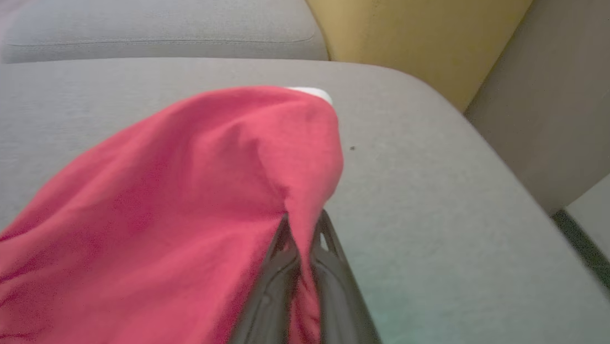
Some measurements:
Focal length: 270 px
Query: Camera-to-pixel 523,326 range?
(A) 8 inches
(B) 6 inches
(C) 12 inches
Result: B
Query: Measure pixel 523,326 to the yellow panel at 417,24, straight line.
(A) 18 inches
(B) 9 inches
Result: A
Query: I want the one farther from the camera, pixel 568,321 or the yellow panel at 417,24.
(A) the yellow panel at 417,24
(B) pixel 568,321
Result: A
